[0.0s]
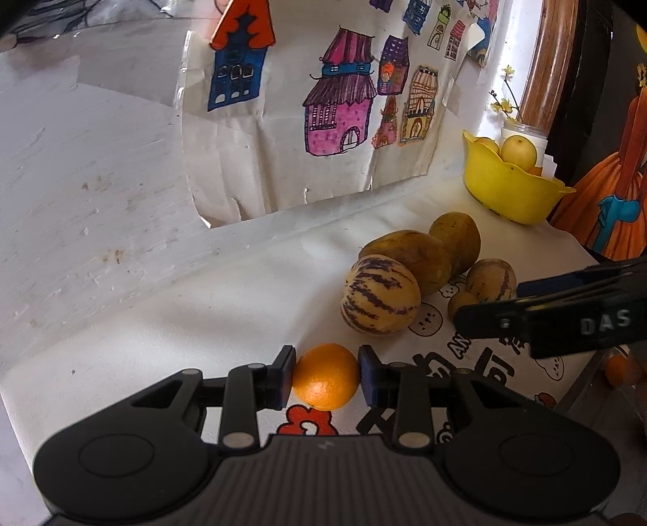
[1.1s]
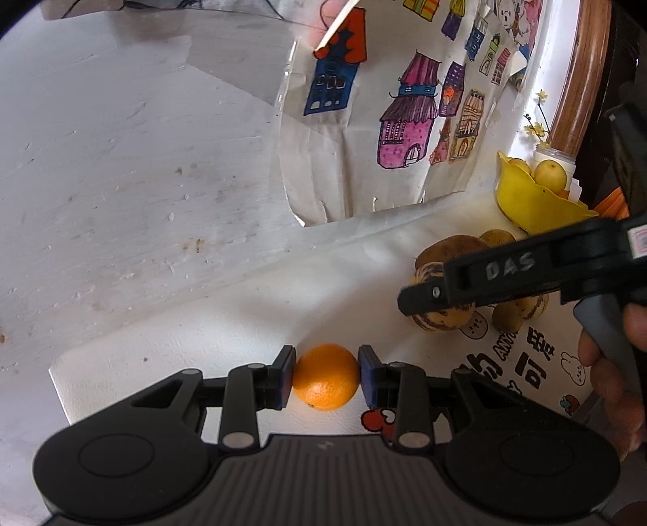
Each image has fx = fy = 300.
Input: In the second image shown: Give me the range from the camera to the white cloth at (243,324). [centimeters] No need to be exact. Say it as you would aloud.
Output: Eighteen centimetres.
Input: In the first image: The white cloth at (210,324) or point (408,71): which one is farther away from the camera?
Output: Point (408,71).
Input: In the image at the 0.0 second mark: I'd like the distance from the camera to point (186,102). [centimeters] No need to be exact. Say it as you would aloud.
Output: Thirteen centimetres.
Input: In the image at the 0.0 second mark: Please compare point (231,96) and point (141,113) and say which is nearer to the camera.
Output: Point (141,113).
